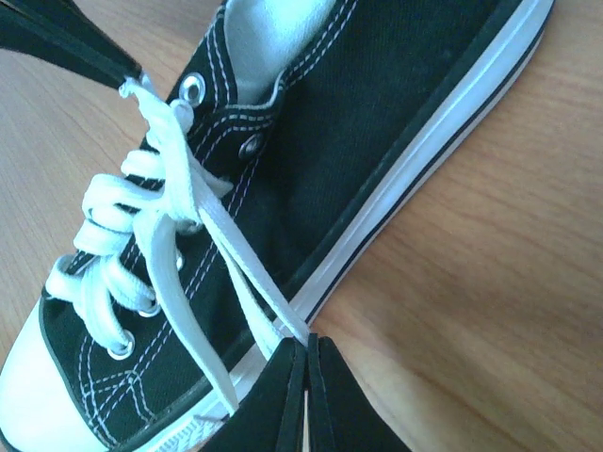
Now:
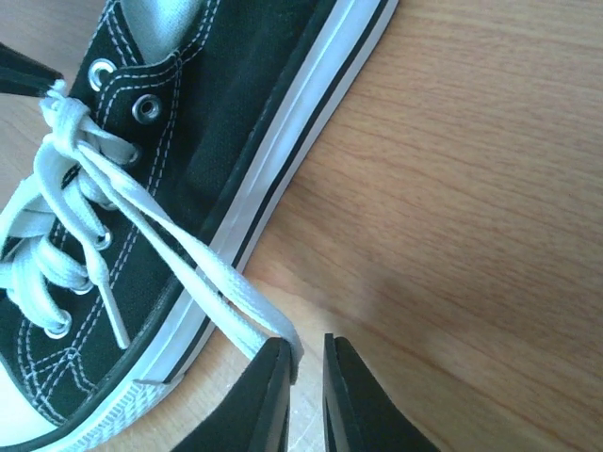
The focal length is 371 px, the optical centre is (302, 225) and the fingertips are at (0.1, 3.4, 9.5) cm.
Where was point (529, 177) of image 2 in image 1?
out of view
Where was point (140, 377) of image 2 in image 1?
[202, 413]
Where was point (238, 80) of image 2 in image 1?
[356, 128]
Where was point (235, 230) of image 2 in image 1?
[322, 279]
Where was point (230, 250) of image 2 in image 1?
[310, 303]
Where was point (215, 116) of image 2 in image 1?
[322, 160]
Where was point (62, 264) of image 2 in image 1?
[132, 286]
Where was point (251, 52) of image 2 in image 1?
[374, 100]
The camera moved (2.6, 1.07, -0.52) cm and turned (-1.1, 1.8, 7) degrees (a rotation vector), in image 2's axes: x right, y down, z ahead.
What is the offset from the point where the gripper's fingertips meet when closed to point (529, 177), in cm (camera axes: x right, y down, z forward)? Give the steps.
Match in image 1: out of view, so can't triangulate
Depth ≈ 9.2 cm
Right of the camera = (x - centre x) * depth / focal length = (529 - 302) * 9.2 / 371 = 5.6 cm
Down from the camera = (y - centre y) * depth / focal length = (177 - 225) * 9.2 / 371 = -1.2 cm
From the fingertips = (right, down, depth) - fingertips = (5.6, -1.2, 9.2) - (0.1, 3.4, 9.5) = (5.5, -4.6, -0.3) cm
Is that point where the fingertips would close? no
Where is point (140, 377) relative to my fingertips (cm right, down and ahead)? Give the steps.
Match in image 1: (202, 413)
Lens distortion: small
Corrected for the turn = (202, 413) rotated by (1.1, -1.8, -7) degrees = (214, 417)
Disparity in x = 214 - 140 = 74 px
Pixels from centre = 214 - 302 = -88 px
Depth = (focal length * move right - pixels from centre * move ahead) / disparity = (371 * 2.6 - (-88) * (-0.52)) / 74 = (964.6 - 45.76) / 74 = 918.84 / 74 = 12.4 cm
Right of the camera = (x - centre x) * depth / focal length = (140 - 302) * 12.4 / 371 = -5.4 cm
Down from the camera = (y - centre y) * depth / focal length = (377 - 225) * 12.4 / 371 = 5.1 cm
From the fingertips = (right, down, depth) - fingertips = (-5.4, 5.1, 12.4) - (0.1, 3.4, 9.5) = (-5.5, 1.7, 2.9) cm
Is that point where the fingertips would close? no
